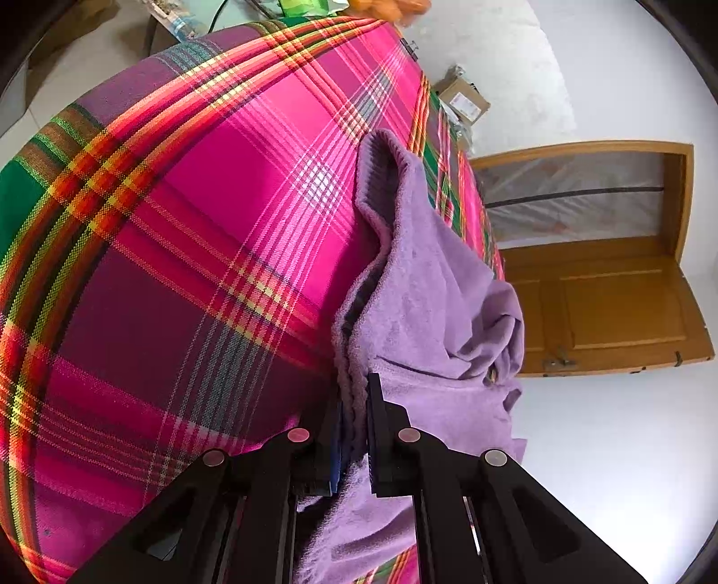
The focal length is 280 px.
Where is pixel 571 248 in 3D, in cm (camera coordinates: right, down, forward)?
(149.9, -41.8, 147.4)

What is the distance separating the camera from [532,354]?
118.3 centimetres

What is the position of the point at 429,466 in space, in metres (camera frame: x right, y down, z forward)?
(0.019, 0.042, 0.063)

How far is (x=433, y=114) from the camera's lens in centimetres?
32.5

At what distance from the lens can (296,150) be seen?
0.115 metres

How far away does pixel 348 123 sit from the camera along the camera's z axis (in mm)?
151

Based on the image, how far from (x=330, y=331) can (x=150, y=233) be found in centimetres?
8.8

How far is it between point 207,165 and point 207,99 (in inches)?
1.29

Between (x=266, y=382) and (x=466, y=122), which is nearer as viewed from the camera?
(x=266, y=382)

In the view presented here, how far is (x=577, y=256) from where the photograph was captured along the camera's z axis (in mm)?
1401

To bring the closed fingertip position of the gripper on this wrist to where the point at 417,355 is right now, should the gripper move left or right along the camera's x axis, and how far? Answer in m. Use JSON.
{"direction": "right", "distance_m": 0.035}

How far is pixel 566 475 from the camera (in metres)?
0.882

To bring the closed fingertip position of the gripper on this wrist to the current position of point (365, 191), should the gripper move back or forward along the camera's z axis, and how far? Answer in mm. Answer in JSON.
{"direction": "forward", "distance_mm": 25}

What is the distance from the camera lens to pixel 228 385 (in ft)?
0.280

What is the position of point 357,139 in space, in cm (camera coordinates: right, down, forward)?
(0.0, -11.3, 16.0)

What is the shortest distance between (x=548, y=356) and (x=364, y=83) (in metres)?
1.406

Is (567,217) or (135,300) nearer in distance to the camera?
(135,300)

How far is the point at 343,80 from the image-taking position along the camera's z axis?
0.148 meters

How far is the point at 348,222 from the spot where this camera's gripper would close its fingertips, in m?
0.082

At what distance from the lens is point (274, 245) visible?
105 millimetres

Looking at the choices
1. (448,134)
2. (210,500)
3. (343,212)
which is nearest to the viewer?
(210,500)

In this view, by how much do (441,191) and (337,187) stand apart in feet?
0.625

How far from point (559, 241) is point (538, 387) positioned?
1.075m

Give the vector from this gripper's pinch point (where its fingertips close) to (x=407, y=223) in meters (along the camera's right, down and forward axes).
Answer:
(0.030, -0.085, 0.026)

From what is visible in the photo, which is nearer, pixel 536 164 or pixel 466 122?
pixel 466 122

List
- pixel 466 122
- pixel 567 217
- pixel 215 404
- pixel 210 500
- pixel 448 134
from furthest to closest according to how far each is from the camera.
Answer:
pixel 567 217
pixel 466 122
pixel 448 134
pixel 215 404
pixel 210 500

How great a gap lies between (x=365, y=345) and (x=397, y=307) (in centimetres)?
3.1
